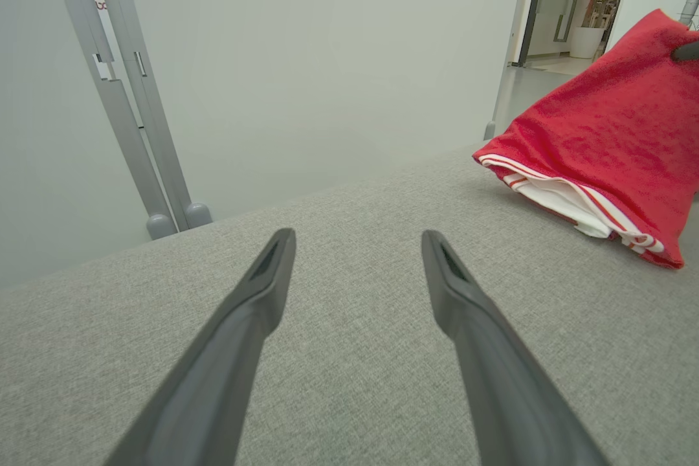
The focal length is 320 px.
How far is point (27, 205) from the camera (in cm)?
45.7
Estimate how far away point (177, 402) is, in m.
0.054
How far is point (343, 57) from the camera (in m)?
0.660
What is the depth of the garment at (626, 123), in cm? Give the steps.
True size: about 18.9 cm
Endpoints: (572, 221), (683, 24)
Size in the image = sqrt((683 - 572)^2 + (221 - 24)^2) = 226 px
Distance from the camera = focal length * true size / size in the image = 320 * 18.9 / 226 = 26.8 cm
